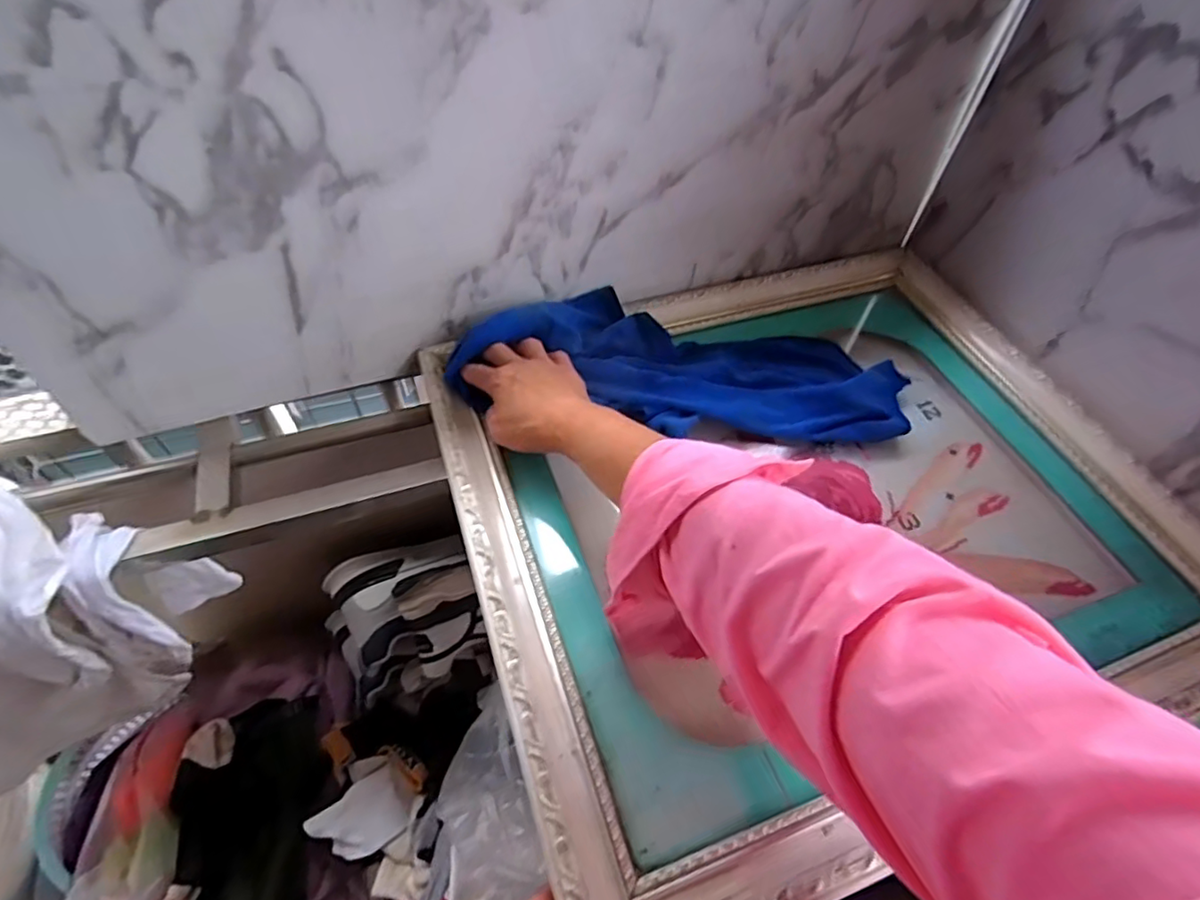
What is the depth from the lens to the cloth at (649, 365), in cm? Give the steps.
Edge pixels: (445, 368), (911, 427)
True span parallel to the image plane: about 41.2 cm
Span in pixels = sqrt((911 - 445)^2 + (427 - 368)^2) = 470 px
Focal length: about 590 px
Depth = focal length * true span / span in pixels = 590 * 41.2 / 470 = 51.7 cm
